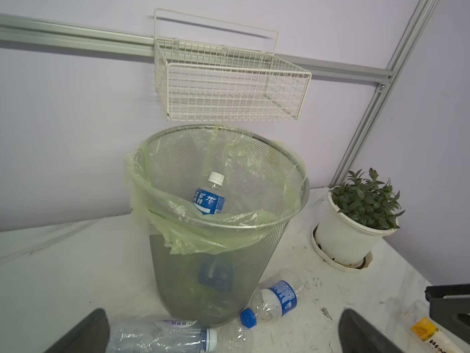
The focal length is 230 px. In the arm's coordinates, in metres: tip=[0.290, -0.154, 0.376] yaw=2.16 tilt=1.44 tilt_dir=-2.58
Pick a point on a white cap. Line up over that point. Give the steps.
White cap: at (212, 340)
Going straight down, the gripper lands: below the image
Gap right in the image ≈ 0.034 m
Gap up in the image ≈ 0.139 m
Image right, in the arm's axes = (cos(yaw), sin(yaw)) = (cos(2.16), sin(2.16)) = (-0.556, 0.831)
Image up, in the arm's axes = (-sin(yaw), cos(yaw)) = (-0.831, -0.556)
Move = gap right · image right + gap up · image up = 0.034 · (-0.556, 0.831) + 0.139 · (-0.831, -0.556) = (-0.134, -0.049) m
Goal = tip + move = (0.290, -0.154) + (-0.134, -0.049) = (0.156, -0.203) m
Distance to move = √((-0.134)² + (-0.049)²) = 0.143 m
Lined up to begin with (within 0.02 m)? 0.143 ≥ 0.02, so no
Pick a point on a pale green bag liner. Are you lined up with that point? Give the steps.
Pale green bag liner: at (205, 238)
Going straight down, the gripper lands: below the image
Gap right in the image ≈ -0.006 m
Gap up in the image ≈ 0.137 m
Image right, in the arm's axes = (cos(yaw), sin(yaw)) = (cos(2.16), sin(2.16)) = (-0.556, 0.831)
Image up, in the arm's axes = (-sin(yaw), cos(yaw)) = (-0.831, -0.556)
Move = gap right · image right + gap up · image up = -0.006 · (-0.556, 0.831) + 0.137 · (-0.831, -0.556) = (-0.111, -0.081) m
Goal = tip + move = (0.290, -0.154) + (-0.111, -0.081) = (0.179, -0.235) m
Distance to move = √((-0.111)² + (-0.081)²) = 0.137 m
Lined up (within 0.02 m)? 0.137 ≥ 0.02, so no
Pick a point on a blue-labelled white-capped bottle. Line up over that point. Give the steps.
Blue-labelled white-capped bottle: at (209, 200)
Going straight down, the gripper lands: below the image
Gap right in the image ≈ -0.001 m
Gap up in the image ≈ 0.270 m
Image right, in the arm's axes = (cos(yaw), sin(yaw)) = (cos(2.16), sin(2.16)) = (-0.556, 0.831)
Image up, in the arm's axes = (-sin(yaw), cos(yaw)) = (-0.831, -0.556)
Move = gap right · image right + gap up · image up = -0.001 · (-0.556, 0.831) + 0.270 · (-0.831, -0.556) = (-0.224, -0.151) m
Goal = tip + move = (0.290, -0.154) + (-0.224, -0.151) = (0.066, -0.305) m
Distance to move = √((-0.224)² + (-0.151)²) = 0.270 m
Lined up to begin with (within 0.02 m)? 0.270 ≥ 0.02, so no
